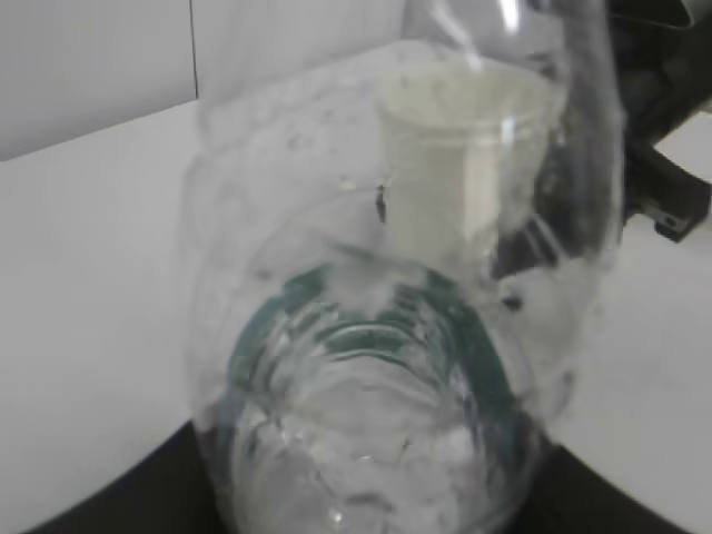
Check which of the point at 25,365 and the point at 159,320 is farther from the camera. The point at 159,320
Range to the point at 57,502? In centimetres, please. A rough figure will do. Approx. 18 centimeters
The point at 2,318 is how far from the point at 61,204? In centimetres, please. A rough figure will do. Approx. 9 centimeters
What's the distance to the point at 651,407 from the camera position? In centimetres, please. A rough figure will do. Approx. 27 centimeters
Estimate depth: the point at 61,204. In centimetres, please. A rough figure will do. Approx. 31 centimeters
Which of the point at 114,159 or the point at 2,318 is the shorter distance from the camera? The point at 2,318
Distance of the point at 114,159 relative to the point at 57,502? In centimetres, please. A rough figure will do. Approx. 23 centimeters
